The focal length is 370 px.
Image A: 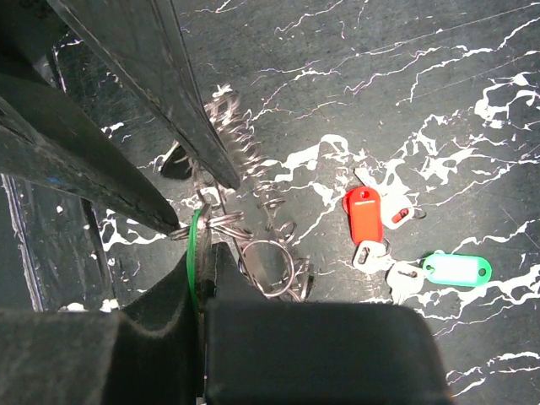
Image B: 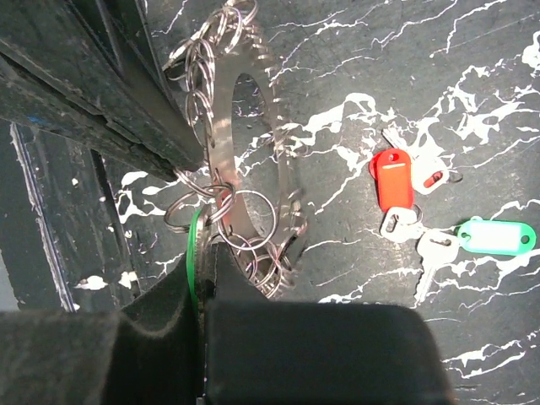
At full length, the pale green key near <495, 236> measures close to 5.1 cm.
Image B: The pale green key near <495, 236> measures 2.3 cm across.
